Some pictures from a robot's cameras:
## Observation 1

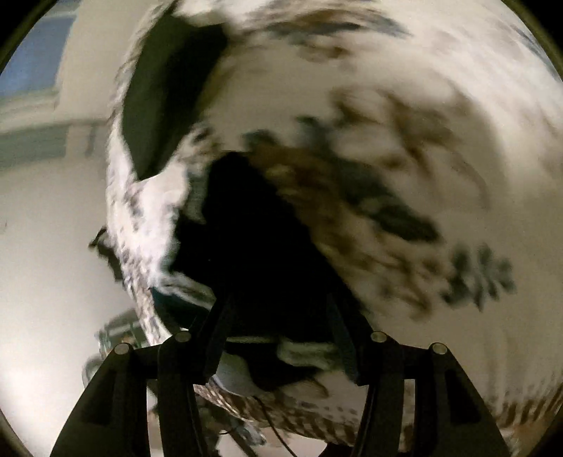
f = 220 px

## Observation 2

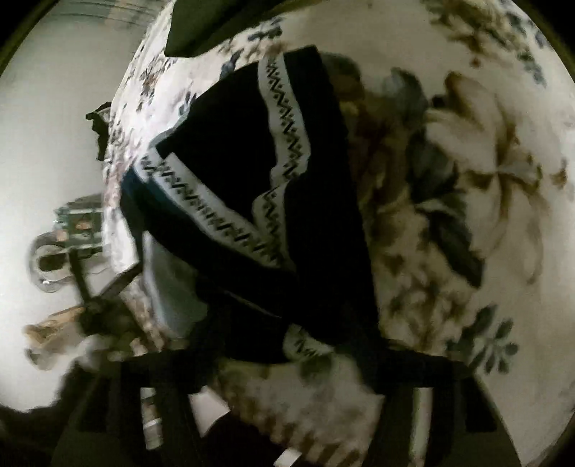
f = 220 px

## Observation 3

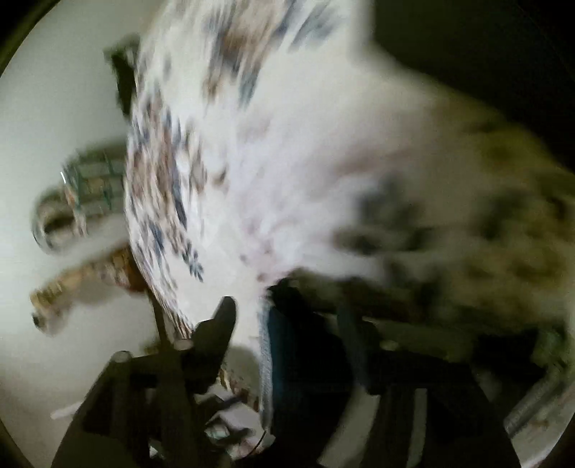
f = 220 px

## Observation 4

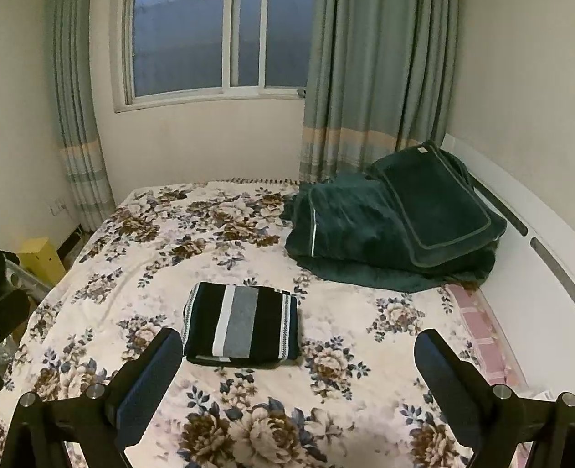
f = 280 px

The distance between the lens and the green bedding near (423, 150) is 1193 mm.
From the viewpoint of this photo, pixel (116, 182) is 1839 mm away.
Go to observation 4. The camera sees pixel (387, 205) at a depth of 1047 mm.
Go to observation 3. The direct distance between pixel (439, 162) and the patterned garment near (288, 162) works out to 111 mm.
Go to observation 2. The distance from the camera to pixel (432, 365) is 62 mm.
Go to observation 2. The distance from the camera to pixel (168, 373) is 62 mm.
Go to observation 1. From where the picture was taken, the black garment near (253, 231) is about 177 mm away.
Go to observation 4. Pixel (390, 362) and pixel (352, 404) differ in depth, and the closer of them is pixel (352, 404).
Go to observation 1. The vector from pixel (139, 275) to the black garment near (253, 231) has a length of 469 mm.
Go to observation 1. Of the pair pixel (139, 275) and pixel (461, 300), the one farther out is pixel (139, 275).
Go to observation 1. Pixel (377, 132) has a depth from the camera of 109 mm.
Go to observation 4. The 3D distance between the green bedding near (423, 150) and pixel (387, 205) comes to 414 mm.
